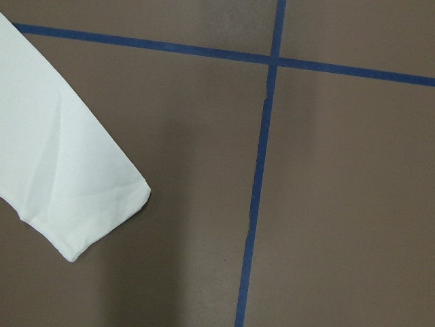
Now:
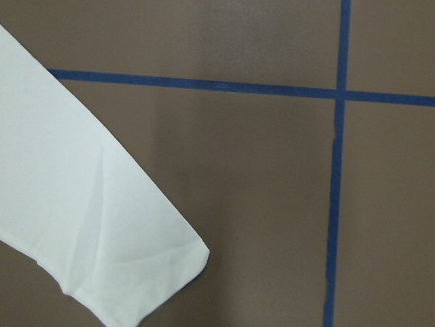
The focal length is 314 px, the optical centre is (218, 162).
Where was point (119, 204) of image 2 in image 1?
[74, 146]
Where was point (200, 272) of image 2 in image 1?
[142, 207]
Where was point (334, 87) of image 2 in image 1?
[269, 54]
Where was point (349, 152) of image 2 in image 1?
[276, 112]
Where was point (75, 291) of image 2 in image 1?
[31, 220]
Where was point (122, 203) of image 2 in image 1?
[76, 145]
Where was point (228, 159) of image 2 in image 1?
[172, 112]
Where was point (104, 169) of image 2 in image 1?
[61, 115]
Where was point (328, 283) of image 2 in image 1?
[251, 222]
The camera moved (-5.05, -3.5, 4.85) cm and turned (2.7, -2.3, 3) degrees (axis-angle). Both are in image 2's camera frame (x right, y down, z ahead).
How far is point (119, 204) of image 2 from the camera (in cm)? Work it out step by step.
Same point in image 1: (74, 146)
Lens distortion: small
With the camera's turn undone = (74, 146) rotated by (-2.7, 2.3, -3) degrees = (89, 168)
Parallax in y = 168 - 204 = -36 px
Pixels from centre = 168 - 162 = 6 px
Depth = (focal length * move down - pixels from centre * move ahead) / parallax = (314 * (-3.5) - 6 * 4.85) / (-36) = (-1099 - 29.1) / (-36) = -1128.1 / (-36) = 31.3 cm
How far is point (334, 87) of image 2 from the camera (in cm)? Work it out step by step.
Same point in image 1: (269, 54)
Lens distortion: small
With the camera's turn undone = (269, 54) rotated by (-2.7, 2.3, -3) degrees = (276, 67)
Parallax in x = 276 - 334 = -58 px
Pixels from centre = 276 - 218 = 58 px
Depth = (focal length * move right - pixels from centre * move ahead) / parallax = (314 * (-5.05) - 58 * 4.85) / (-58) = (-1585.7 - 281.3) / (-58) = -1867 / (-58) = 32.2 cm
